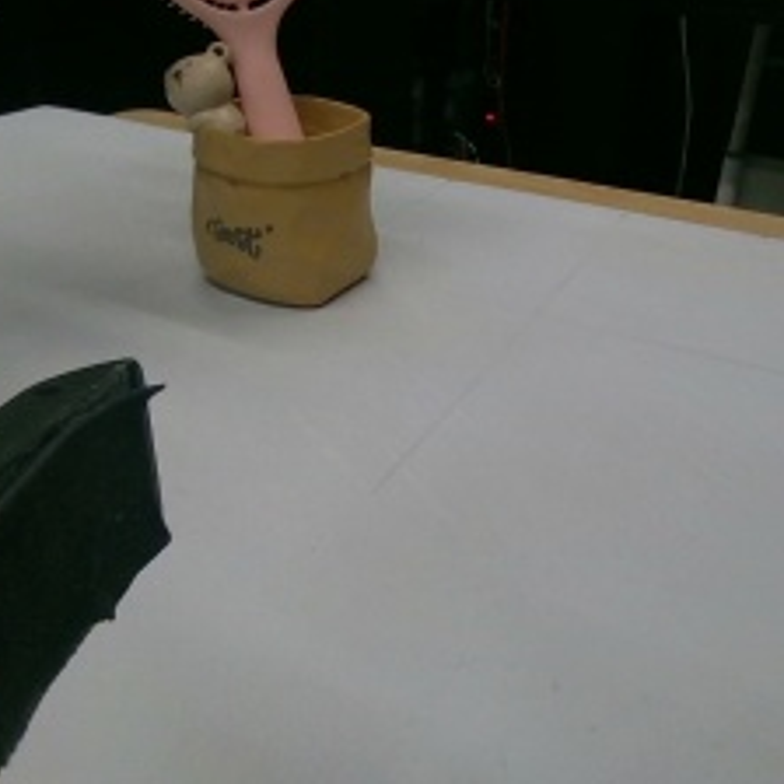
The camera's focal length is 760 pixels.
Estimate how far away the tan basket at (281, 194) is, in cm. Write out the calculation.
True span ≈ 7.6 cm
Edges: (194, 203), (369, 203)
Apparent span = 369 - 194 = 175 px
Depth = focal length * true span / apparent span = 760 * 7.6 / 175 = 33.0 cm
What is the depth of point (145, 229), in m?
0.42
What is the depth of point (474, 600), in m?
0.20
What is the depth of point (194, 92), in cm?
30.7
